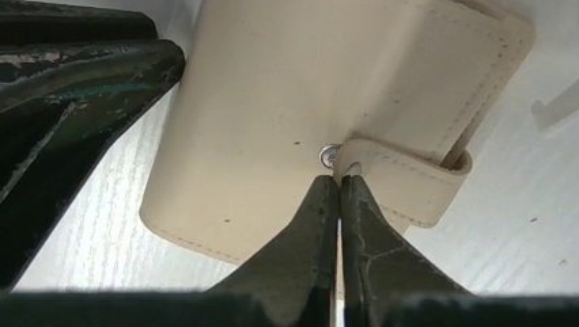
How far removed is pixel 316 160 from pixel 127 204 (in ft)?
0.26

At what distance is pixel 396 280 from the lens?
0.08 m

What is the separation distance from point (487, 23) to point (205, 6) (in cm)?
6.8

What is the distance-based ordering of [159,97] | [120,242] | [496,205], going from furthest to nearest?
[120,242]
[496,205]
[159,97]

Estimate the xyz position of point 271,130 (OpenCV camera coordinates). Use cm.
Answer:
(-0.4, -0.9, 15.5)

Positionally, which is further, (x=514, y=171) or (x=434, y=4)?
(x=514, y=171)

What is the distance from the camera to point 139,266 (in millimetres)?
223

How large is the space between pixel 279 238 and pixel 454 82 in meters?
0.06

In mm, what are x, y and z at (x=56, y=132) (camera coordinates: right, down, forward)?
(-51, -7, 133)

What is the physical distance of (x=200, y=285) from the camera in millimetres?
224

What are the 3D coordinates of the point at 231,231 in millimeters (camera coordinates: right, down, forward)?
(-16, 20, 177)

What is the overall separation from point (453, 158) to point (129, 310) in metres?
0.13

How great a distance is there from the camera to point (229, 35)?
143 millimetres

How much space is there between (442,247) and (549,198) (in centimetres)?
3.8

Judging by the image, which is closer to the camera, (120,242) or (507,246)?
(507,246)

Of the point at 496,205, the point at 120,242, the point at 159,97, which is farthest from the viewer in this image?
the point at 120,242

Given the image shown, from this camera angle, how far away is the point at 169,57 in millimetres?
147

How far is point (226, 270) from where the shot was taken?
0.713ft

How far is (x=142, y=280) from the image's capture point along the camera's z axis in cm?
22.8

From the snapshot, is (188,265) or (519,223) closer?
(519,223)

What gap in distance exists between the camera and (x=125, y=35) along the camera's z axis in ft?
0.48

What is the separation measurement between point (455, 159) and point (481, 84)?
0.94 inches

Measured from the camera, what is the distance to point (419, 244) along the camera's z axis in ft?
0.63
